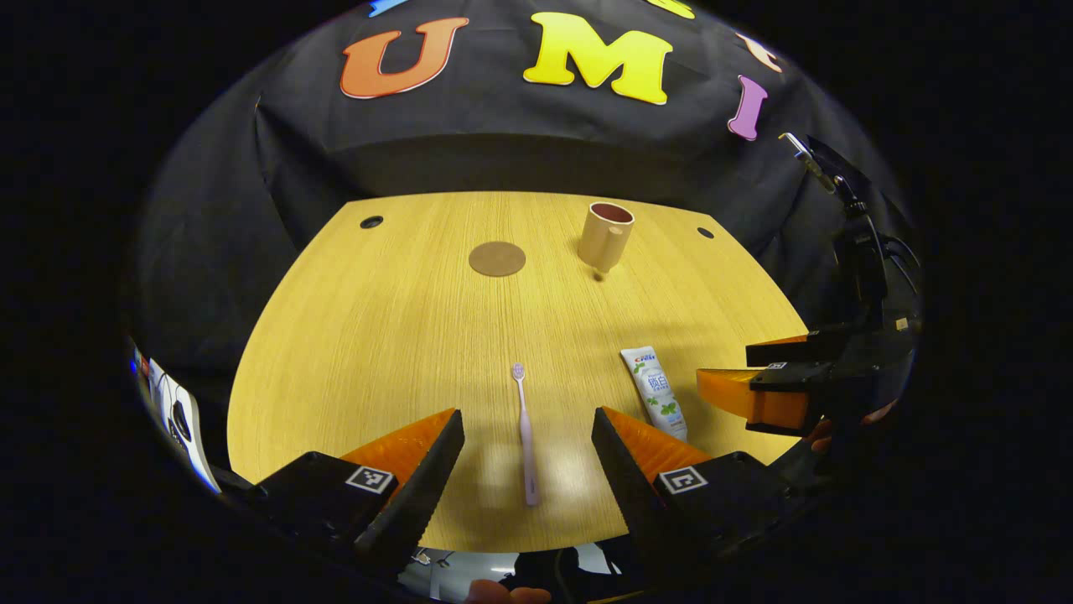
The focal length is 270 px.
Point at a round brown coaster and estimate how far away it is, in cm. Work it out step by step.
Location: (497, 257)
Opposite edges: (469, 259), (525, 259)
Size in the image = 525 - 469 = 56 px
Actual size ≈ 8.9 cm
Distance = focal length × actual size / size in the image = 270 × 8.9 / 56 = 42.9 cm
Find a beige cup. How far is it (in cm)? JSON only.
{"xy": [609, 221], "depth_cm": 34.2}
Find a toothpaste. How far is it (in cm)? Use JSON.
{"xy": [650, 378], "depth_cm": 27.4}
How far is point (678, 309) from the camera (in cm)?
38.1
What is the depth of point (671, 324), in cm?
35.8
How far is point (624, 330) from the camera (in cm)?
34.0
